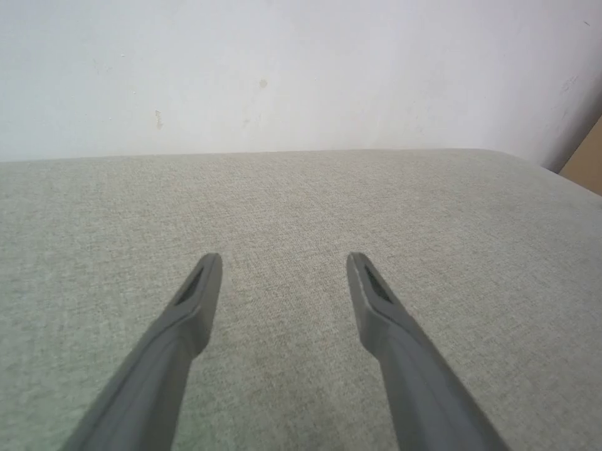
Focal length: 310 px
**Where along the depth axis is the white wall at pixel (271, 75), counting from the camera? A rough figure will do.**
Roughly 39 cm

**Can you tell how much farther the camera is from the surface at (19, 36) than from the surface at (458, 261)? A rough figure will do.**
Roughly 7 cm

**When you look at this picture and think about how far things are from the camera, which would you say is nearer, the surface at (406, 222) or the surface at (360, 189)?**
The surface at (406, 222)

